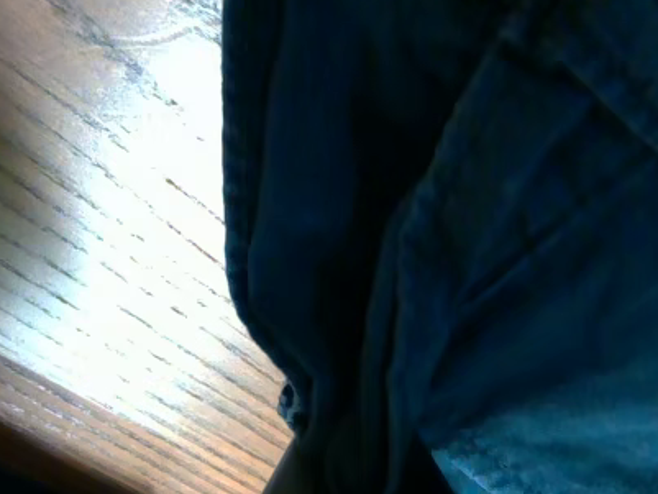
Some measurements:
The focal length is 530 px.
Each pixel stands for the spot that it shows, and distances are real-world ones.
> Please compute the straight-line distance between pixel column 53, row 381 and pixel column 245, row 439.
4.5 centimeters
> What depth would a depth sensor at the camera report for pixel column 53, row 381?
12.2 centimeters
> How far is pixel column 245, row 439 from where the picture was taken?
13.0 centimeters
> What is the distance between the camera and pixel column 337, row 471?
7.3 centimeters
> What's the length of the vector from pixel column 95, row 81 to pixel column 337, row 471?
6.7 centimeters
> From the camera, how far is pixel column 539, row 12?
6.5 centimeters
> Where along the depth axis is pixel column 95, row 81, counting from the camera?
8.1 centimeters
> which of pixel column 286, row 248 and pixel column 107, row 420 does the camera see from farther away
pixel column 107, row 420
